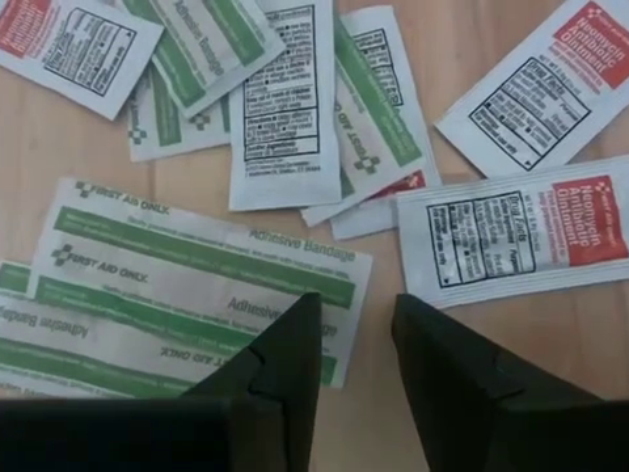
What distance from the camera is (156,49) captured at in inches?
4.47

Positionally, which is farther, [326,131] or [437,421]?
[326,131]

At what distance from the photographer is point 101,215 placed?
11.2 cm

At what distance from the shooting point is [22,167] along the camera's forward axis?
0.378ft

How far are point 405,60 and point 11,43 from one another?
108 mm

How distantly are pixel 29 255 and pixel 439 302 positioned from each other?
4.20 inches

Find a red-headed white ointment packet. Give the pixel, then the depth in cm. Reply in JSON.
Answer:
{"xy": [528, 230], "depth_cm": 10.0}

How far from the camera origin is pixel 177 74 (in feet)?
0.369

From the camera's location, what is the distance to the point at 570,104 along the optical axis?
101 millimetres

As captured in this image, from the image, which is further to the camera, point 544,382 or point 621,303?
point 621,303

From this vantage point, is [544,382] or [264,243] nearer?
[544,382]

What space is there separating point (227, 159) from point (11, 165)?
0.061 metres

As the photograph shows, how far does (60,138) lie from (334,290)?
0.275 ft

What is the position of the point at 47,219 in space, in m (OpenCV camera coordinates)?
(-0.071, -0.004, 0.113)

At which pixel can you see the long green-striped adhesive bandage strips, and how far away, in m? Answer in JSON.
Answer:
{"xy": [194, 268], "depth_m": 0.108}

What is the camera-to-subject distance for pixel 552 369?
9.7 cm

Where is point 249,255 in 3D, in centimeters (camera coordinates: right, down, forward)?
(-1.6, 0.5, 10.7)

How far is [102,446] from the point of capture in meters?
0.036

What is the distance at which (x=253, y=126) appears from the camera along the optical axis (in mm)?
109
